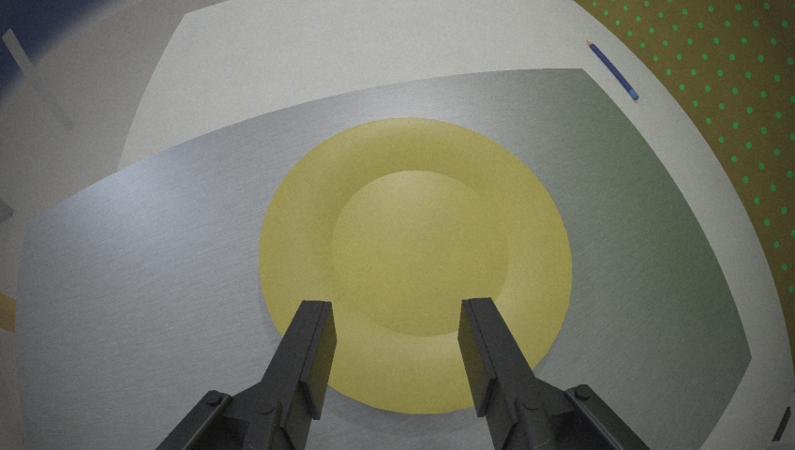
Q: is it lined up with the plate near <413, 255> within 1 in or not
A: Yes.
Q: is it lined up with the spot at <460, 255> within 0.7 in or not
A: No.
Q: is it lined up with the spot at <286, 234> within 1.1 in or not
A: No.
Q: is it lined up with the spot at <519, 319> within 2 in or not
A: No.
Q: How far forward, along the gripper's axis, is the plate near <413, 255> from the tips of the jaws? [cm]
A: Roughly 7.0 cm.
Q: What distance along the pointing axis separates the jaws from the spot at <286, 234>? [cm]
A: Roughly 6.6 cm.
